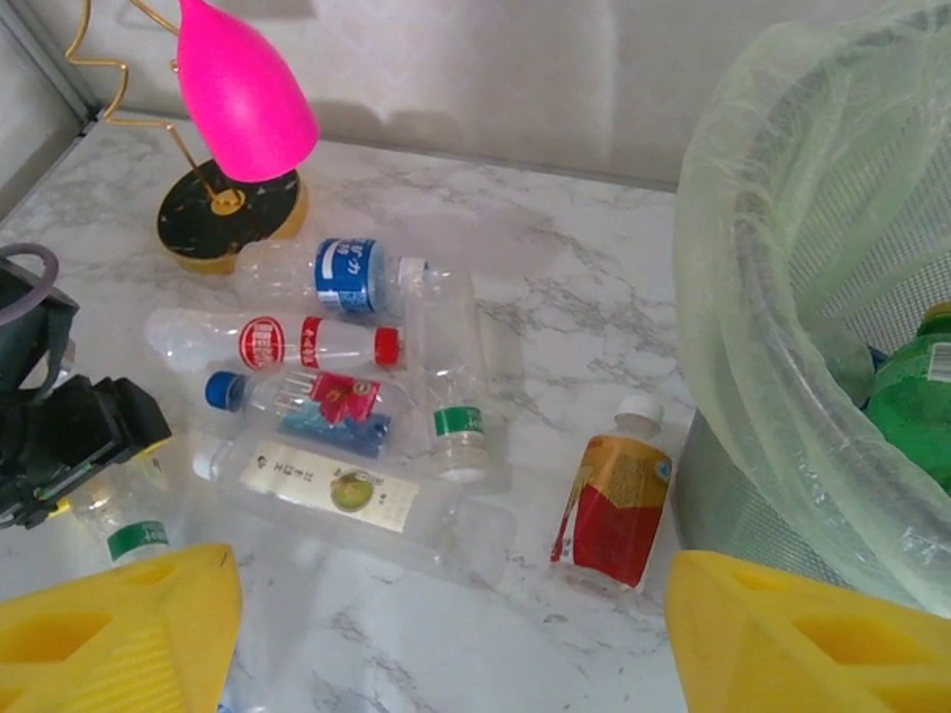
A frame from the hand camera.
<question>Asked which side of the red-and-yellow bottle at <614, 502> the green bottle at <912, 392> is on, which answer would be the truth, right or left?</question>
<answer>right</answer>
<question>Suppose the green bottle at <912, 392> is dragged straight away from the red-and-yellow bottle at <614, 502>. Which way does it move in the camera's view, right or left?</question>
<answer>right</answer>
